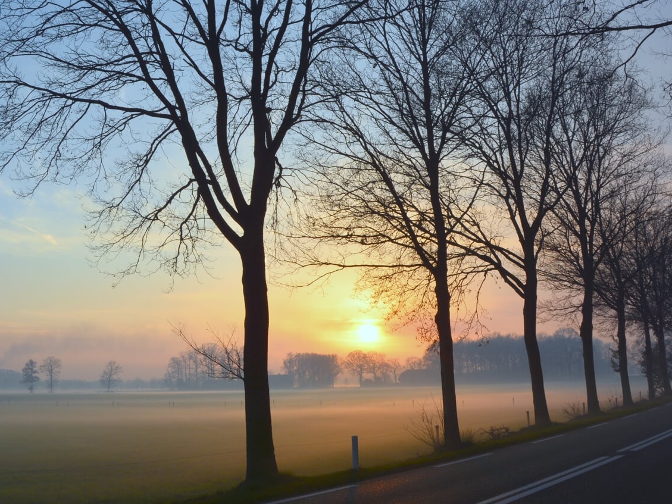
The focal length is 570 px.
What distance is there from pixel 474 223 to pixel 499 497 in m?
14.4

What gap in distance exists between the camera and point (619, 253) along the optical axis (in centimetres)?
3576

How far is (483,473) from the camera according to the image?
10.5 metres

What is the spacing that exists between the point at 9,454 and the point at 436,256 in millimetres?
40846

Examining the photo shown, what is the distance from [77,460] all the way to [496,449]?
3504 centimetres

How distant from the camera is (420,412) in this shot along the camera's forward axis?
7428 centimetres

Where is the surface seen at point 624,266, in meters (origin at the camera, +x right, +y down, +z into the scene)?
(20.43, 1.01, 41.49)

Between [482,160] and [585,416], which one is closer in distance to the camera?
[482,160]

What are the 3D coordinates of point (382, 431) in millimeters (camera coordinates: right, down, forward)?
(4202, 16356, 52421)

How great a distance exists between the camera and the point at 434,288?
18.6 meters

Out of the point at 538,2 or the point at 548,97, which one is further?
the point at 548,97

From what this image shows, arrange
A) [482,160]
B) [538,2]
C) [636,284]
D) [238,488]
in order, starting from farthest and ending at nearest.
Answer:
1. [636,284]
2. [482,160]
3. [538,2]
4. [238,488]

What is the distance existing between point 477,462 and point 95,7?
40.4 feet

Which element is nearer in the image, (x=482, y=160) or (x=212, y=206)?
(x=212, y=206)

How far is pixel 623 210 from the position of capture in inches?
1299

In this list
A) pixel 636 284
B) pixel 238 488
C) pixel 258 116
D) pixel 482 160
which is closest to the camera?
pixel 238 488

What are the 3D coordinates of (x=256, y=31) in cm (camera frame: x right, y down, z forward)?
(-178, -492, 1273)

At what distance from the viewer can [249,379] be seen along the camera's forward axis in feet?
38.4

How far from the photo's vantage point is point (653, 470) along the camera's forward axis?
33.7 ft

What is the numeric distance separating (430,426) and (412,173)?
805 centimetres

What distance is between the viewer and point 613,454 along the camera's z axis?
40.2 ft

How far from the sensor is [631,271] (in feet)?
133

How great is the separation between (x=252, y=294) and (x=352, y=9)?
6.42 metres
